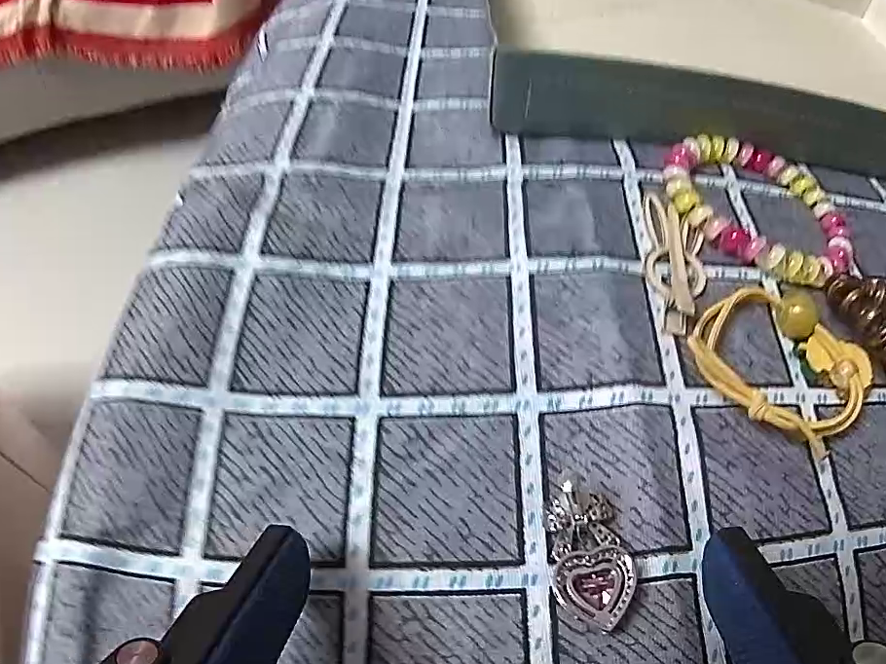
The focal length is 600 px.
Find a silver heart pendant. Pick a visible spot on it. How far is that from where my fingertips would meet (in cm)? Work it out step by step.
Where the fingertips would meet: at (503, 529), depth ≈ 13.1 cm
Silver heart pendant: at (592, 583), depth ≈ 12.4 cm
Forward = object depth - fingertip depth = 12.4 - 13.1 = -0.7 cm
Right of the fingertips ≈ 1.9 cm
Down from the fingertips ≈ 1.1 cm
Distance = √(forward² + right² + down²) = √((-0.7)² + 1.9² + 1.1²) = 2.3 cm
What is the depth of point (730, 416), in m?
0.149
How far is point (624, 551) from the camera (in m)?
0.128
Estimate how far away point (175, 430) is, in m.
0.132
